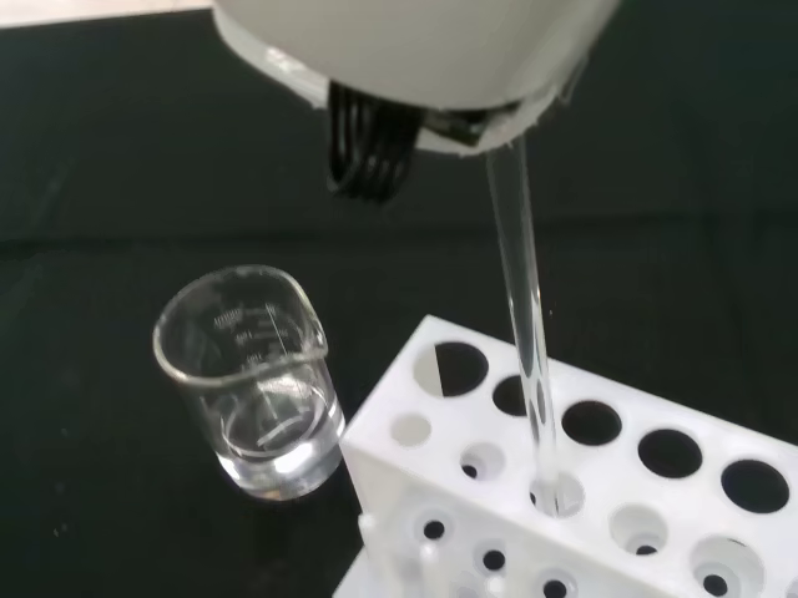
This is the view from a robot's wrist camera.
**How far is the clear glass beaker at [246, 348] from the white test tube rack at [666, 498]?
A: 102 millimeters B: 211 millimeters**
B

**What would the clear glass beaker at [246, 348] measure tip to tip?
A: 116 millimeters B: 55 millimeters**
A

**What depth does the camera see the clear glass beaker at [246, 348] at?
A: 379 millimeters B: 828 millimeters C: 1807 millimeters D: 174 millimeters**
A

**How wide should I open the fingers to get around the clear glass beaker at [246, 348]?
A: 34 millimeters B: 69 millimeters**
B

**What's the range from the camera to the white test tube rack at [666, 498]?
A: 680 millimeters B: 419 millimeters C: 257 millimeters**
C

